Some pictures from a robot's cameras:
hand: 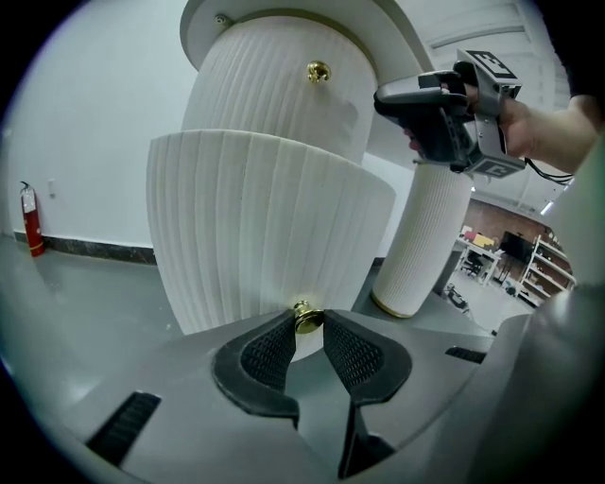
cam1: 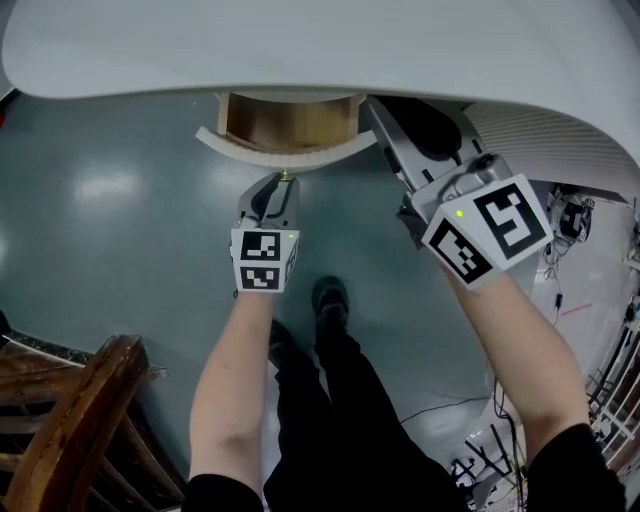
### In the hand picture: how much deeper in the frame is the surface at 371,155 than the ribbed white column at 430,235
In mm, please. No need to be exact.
It's 229 mm farther away.

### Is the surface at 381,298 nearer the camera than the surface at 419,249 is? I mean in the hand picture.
no

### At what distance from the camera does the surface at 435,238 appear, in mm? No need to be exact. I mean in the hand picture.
Approximately 467 mm.

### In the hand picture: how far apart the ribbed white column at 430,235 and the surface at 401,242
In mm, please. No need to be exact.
Around 132 mm.

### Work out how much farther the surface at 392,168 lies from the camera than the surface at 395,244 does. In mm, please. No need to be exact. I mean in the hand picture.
by 194 mm

